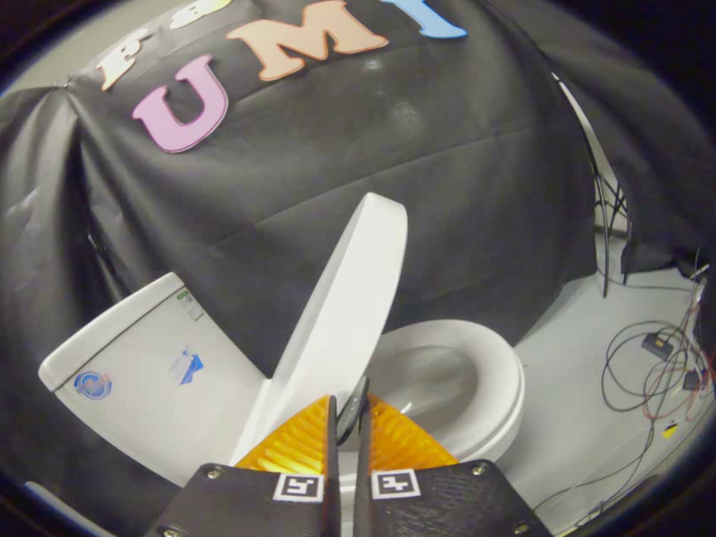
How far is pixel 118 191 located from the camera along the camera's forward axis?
0.58 metres

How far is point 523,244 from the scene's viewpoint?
26.57 inches

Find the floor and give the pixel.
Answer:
[564,435]

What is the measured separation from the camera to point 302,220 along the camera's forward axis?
67.5cm

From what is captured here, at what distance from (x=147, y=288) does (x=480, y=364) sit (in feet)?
1.68

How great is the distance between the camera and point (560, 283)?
0.76 m

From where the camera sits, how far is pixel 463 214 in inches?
25.74

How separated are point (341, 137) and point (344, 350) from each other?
0.63 m

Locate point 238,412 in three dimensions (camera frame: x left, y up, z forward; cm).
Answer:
(20.5, -28.2, 39.3)

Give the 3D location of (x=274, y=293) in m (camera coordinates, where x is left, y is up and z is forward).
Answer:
(0.228, -0.076, 0.743)

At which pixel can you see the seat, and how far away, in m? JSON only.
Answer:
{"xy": [477, 375], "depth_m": 0.315}

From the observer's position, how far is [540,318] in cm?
82.3

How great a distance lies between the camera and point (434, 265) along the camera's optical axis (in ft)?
2.30

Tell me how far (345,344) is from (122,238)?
0.79 metres

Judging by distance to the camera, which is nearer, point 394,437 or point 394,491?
point 394,491

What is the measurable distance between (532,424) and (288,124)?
3.483ft

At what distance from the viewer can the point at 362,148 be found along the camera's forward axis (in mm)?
616

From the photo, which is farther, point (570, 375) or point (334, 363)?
point (570, 375)

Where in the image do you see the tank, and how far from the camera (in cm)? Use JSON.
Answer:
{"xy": [150, 375], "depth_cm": 28.1}

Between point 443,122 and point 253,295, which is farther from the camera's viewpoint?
point 253,295
